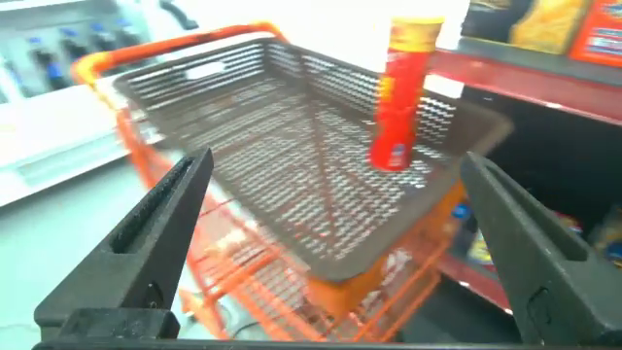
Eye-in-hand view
The camera is separated from the spot at 370,115 by 57 cm.
